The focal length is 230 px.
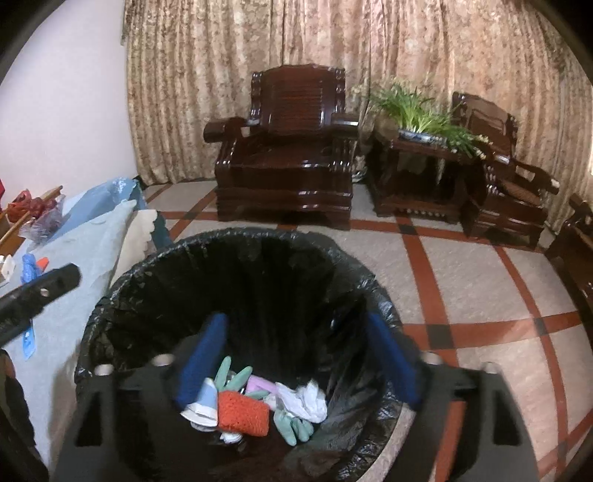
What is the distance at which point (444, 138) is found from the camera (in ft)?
3.67

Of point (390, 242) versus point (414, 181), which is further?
point (414, 181)

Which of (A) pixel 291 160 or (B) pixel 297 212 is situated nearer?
(A) pixel 291 160

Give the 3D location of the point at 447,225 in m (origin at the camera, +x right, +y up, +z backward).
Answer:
(1.034, 0.187, -1.311)

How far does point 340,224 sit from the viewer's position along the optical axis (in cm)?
125.9

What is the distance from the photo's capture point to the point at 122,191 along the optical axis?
812mm

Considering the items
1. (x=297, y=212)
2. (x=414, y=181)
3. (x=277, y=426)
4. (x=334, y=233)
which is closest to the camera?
(x=277, y=426)

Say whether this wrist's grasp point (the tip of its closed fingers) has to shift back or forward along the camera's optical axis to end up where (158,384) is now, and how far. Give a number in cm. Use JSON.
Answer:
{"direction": "back", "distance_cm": 7.2}

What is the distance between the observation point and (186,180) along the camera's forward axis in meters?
2.14

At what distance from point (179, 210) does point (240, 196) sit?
66.8 centimetres

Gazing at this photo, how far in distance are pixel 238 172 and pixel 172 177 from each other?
1412 millimetres

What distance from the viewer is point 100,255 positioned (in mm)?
284

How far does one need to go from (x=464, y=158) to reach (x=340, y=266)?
1.42 meters

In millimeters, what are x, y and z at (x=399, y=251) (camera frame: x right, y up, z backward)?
(541, 9, -1111)

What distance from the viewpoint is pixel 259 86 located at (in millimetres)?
1378

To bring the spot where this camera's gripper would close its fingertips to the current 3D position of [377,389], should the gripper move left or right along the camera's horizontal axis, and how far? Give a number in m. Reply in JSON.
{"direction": "right", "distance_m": 0.069}

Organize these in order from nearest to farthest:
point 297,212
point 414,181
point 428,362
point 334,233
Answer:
point 428,362 < point 334,233 < point 297,212 < point 414,181

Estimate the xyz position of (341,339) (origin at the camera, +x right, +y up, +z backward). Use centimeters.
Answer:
(5.2, -10.1, -24.7)

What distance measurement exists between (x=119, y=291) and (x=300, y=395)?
0.31 meters

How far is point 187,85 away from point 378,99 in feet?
5.60

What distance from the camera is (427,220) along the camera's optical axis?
4.468ft

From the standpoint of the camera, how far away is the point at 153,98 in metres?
1.59

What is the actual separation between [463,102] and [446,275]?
1439 millimetres

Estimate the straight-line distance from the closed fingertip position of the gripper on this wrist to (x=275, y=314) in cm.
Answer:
22.0

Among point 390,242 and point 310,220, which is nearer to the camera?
point 390,242

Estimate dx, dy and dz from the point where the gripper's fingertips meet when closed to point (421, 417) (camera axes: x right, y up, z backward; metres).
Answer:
(0.035, -0.011, 0.084)

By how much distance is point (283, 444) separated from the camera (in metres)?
0.28
